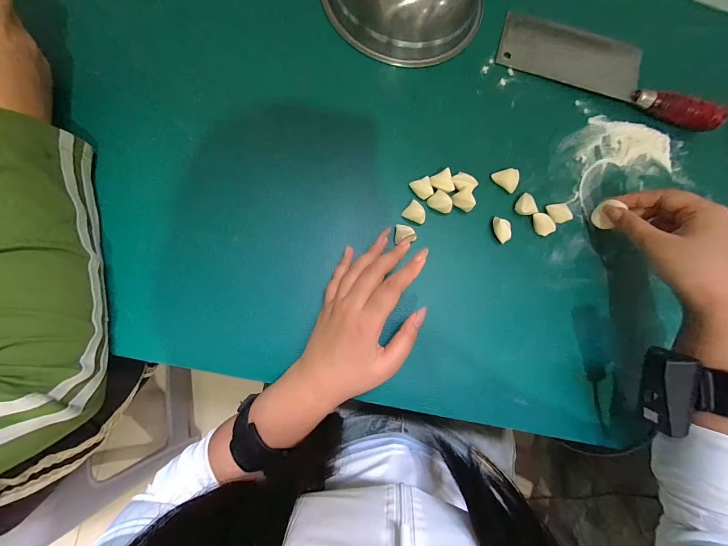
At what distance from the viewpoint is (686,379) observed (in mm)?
253

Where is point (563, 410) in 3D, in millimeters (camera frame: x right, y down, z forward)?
(215, 148, 335)

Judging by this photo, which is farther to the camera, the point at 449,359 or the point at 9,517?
the point at 9,517

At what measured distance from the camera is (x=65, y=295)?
0.26 metres

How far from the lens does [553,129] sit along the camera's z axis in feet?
1.24

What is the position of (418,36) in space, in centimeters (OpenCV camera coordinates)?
(6.7, -29.2, 38.4)

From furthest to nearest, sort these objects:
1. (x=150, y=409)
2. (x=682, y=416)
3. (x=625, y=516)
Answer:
1. (x=150, y=409)
2. (x=625, y=516)
3. (x=682, y=416)

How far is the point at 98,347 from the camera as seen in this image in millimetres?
273

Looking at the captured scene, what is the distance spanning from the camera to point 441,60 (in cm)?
37.9

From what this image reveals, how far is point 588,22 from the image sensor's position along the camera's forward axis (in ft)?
1.90

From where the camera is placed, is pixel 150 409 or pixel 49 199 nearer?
pixel 49 199

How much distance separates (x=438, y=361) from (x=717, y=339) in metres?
0.23

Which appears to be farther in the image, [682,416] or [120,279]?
[120,279]

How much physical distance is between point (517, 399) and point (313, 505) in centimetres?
23.2

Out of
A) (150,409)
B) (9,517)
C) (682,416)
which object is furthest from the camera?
(150,409)

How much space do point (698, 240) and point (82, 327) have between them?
536 mm

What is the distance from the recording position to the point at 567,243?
36.1 cm

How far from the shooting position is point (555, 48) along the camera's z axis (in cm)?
38.3

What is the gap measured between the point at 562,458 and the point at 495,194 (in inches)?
21.35

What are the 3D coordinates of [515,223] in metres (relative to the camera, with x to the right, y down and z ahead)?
(0.172, -0.056, 0.354)

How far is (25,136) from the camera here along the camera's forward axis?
25.8 cm

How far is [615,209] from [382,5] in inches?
13.63

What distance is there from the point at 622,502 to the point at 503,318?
1.381 ft
